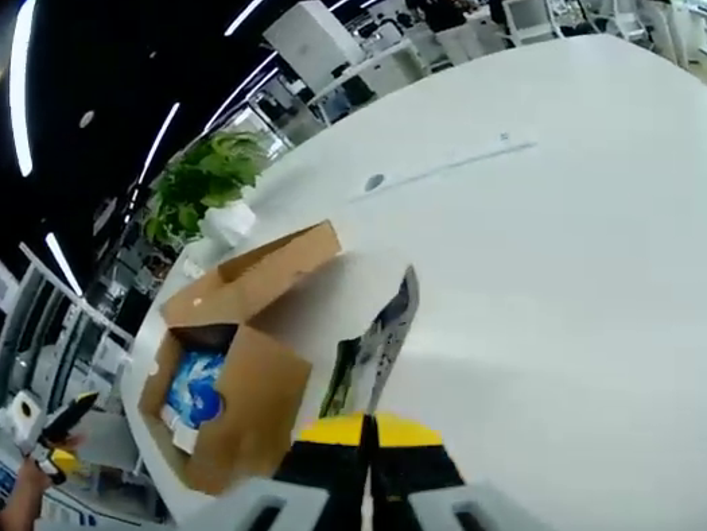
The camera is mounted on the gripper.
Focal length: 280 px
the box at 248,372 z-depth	21 cm.
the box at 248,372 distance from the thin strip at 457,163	34 cm.
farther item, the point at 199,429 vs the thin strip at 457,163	The thin strip at 457,163.
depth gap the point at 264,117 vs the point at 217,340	525 cm.
